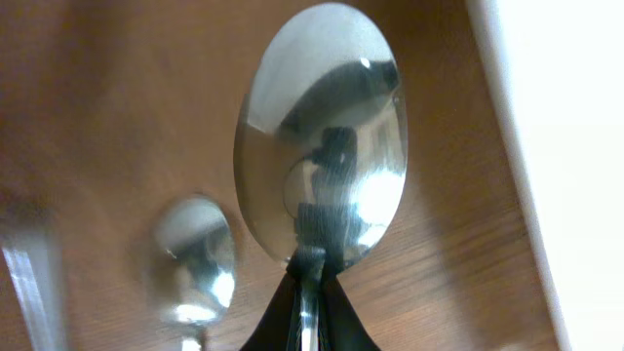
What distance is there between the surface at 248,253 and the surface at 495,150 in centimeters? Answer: ~15.5 centimetres
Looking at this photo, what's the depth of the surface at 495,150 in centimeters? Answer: ~18.3 centimetres
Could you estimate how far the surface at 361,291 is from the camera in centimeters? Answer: ~18.9 centimetres
